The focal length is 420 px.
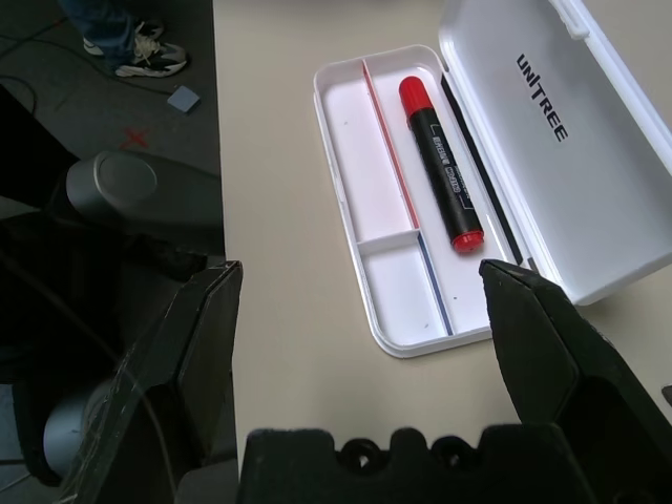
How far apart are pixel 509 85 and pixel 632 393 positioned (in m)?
0.196

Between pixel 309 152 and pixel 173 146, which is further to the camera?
pixel 173 146

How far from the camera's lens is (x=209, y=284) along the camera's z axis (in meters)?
0.099

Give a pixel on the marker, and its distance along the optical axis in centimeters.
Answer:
[441, 164], 24.1 centimeters

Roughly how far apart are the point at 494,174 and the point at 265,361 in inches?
6.53

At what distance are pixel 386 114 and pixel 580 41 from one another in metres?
0.123

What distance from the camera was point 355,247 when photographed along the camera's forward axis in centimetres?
23.0

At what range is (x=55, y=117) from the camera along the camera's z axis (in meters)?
1.299

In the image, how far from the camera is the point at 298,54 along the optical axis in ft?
1.005

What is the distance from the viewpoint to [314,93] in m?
0.280

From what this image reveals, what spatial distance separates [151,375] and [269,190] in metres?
0.197

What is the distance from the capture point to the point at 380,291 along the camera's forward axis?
0.227 metres

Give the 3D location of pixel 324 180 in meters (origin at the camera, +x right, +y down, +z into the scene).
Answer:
(-0.002, -0.045, 0.261)

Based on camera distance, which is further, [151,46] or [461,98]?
[151,46]

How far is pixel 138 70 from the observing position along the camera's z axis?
130.6 centimetres

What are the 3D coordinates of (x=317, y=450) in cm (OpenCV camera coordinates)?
(-0.2, 2.9, 6.1)

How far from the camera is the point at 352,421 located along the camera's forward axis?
0.204 metres

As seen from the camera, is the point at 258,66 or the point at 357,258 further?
the point at 258,66
